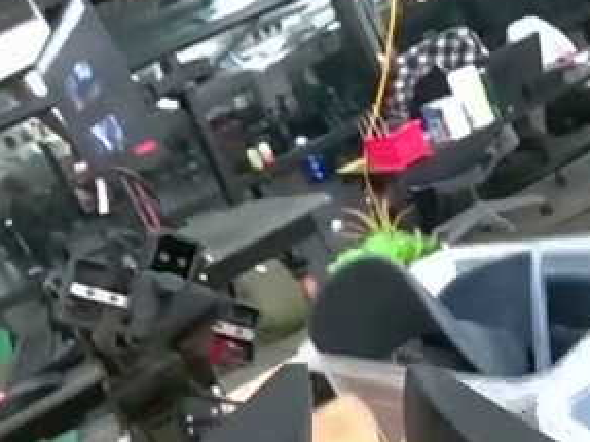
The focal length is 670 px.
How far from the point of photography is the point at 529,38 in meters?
2.893

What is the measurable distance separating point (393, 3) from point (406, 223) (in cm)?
172.6

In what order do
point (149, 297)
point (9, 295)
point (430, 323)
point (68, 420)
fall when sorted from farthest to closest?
point (9, 295)
point (68, 420)
point (149, 297)
point (430, 323)

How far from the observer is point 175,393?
0.744 metres

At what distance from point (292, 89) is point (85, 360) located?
10.254 feet

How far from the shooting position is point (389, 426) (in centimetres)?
49.6

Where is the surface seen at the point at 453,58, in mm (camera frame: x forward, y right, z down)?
(3867, 908, -923)

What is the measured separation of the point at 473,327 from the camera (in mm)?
455

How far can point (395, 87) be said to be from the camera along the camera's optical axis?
380.4 centimetres

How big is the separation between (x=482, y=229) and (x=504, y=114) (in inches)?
50.61

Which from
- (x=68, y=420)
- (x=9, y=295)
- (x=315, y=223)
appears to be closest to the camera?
(x=68, y=420)

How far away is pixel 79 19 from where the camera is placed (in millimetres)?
1218

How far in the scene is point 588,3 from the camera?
14.454 ft

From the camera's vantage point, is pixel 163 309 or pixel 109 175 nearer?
pixel 163 309

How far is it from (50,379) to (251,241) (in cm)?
43.1

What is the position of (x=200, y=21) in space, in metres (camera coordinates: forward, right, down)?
(4.002, -0.553, -1.163)

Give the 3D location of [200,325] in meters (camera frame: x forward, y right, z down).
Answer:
(0.610, -0.087, 0.097)

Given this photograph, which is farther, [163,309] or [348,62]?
[348,62]

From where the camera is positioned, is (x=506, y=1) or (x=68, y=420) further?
(x=506, y=1)

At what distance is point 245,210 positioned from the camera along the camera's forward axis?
158.0 cm

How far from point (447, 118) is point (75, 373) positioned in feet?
6.107

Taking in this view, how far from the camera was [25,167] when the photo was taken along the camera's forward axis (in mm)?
3883

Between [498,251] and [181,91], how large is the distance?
1246 millimetres
